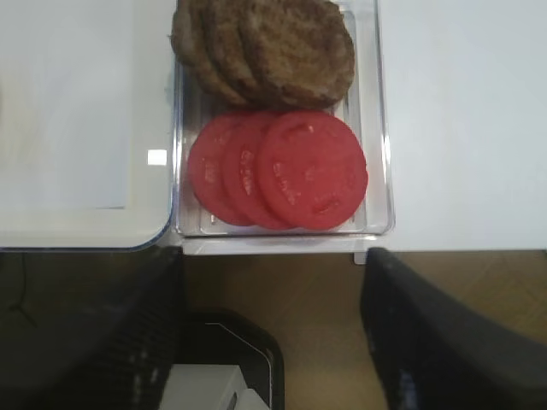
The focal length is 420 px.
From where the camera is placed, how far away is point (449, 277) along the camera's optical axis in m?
1.043

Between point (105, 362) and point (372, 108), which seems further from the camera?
point (372, 108)

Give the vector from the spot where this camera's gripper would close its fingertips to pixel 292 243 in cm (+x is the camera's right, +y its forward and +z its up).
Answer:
(1.2, 16.9, -1.1)

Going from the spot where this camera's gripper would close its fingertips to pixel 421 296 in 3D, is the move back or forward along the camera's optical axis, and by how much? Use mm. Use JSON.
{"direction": "back", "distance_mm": 34}

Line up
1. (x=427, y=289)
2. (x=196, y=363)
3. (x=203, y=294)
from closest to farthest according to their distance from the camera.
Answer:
(x=427, y=289) → (x=196, y=363) → (x=203, y=294)

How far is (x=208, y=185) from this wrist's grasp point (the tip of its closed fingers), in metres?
0.156

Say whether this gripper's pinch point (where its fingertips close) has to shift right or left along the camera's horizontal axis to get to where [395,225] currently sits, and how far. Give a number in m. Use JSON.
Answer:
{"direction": "right", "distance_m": 0.085}

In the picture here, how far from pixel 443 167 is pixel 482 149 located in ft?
0.106

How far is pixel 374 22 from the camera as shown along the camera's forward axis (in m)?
0.322

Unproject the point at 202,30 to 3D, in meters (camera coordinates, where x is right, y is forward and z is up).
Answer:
(-0.046, 0.260, 0.101)

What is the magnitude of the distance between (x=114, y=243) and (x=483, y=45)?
0.993 feet

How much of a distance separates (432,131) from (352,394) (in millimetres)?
899

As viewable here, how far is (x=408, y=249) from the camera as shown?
0.293 meters

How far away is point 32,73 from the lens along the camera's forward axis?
31.6cm

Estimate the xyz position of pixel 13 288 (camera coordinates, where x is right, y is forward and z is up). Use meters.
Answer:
(-0.663, 1.062, -0.243)

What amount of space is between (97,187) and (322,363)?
883 millimetres

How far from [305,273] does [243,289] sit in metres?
0.164

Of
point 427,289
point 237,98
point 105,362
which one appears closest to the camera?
point 105,362

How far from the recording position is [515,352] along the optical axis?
0.214 feet

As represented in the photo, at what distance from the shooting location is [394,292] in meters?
0.095

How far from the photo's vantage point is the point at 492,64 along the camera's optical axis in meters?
0.317

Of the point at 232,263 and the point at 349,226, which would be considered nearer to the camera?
the point at 349,226

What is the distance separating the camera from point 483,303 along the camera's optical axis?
3.386ft

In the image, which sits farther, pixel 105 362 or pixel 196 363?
pixel 196 363

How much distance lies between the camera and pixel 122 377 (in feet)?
0.254

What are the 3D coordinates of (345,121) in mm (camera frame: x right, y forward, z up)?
(50, 300, 51)

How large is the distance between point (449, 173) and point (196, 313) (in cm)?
84.4
